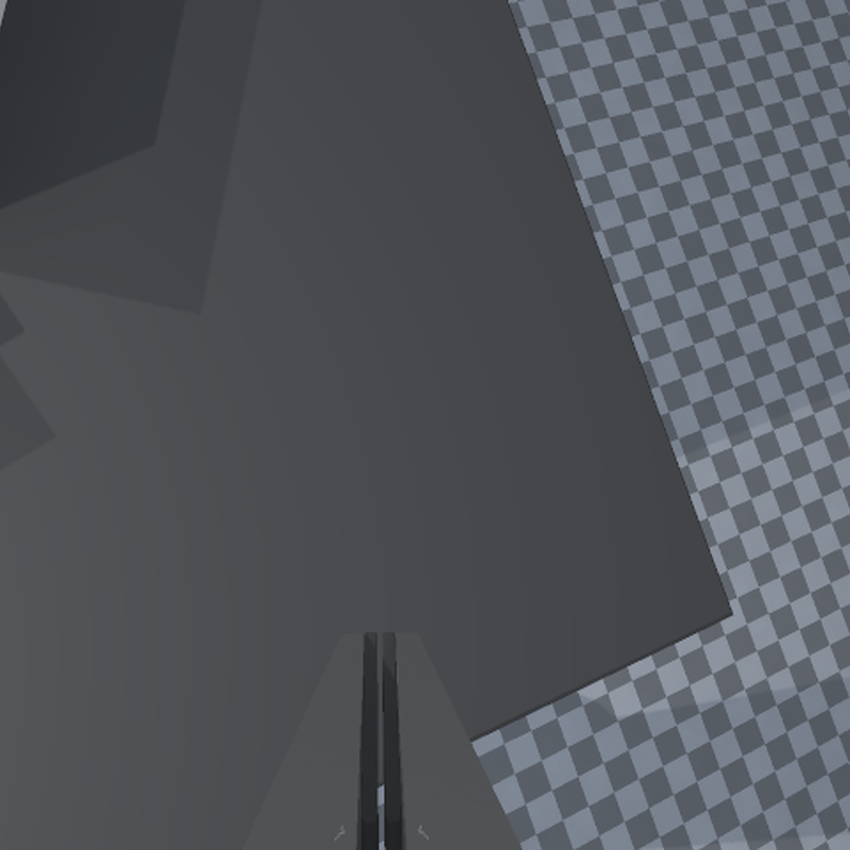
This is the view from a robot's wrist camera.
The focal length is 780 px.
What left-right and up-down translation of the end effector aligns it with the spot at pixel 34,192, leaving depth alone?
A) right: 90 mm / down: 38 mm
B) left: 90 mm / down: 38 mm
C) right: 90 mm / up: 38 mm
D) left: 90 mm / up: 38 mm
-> D) left: 90 mm / up: 38 mm
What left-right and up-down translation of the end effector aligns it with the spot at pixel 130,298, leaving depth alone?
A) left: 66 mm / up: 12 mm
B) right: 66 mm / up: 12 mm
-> A) left: 66 mm / up: 12 mm
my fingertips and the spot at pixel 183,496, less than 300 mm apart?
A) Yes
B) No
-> A) Yes
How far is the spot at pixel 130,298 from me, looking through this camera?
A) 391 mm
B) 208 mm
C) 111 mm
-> B) 208 mm
